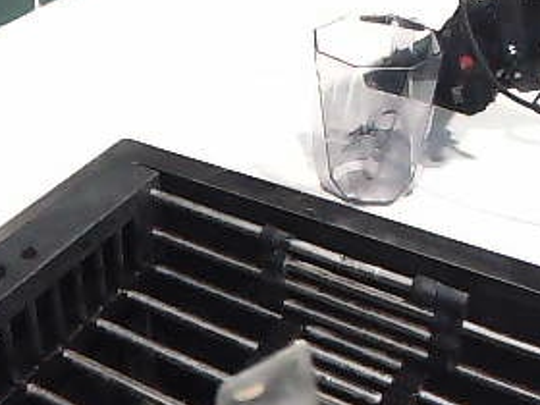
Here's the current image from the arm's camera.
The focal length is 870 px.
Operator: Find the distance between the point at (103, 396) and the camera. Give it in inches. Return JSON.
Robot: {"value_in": 20.6}
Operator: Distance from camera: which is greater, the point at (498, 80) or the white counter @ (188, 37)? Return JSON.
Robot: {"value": "white counter @ (188, 37)"}
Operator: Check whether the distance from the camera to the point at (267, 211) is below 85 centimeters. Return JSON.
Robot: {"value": true}
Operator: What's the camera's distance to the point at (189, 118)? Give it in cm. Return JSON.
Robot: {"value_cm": 65.1}
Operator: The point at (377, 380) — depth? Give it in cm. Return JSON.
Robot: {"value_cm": 52.4}
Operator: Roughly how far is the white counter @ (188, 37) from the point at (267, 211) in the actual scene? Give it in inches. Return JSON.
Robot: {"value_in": 11.0}
